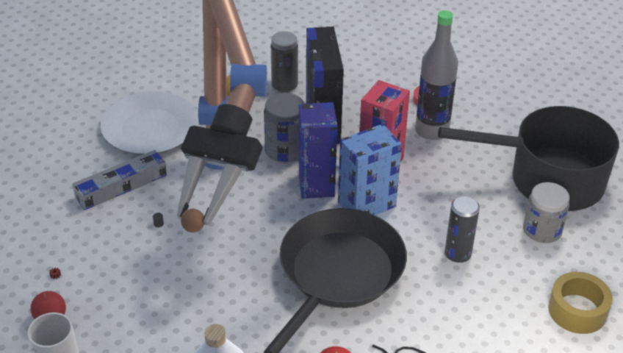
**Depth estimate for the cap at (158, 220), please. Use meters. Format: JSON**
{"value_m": 2.01}

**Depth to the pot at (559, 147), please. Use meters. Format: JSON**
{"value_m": 2.21}

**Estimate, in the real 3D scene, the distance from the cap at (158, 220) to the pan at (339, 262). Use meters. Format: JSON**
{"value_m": 0.37}

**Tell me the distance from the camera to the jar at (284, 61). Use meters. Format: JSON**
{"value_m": 2.28}

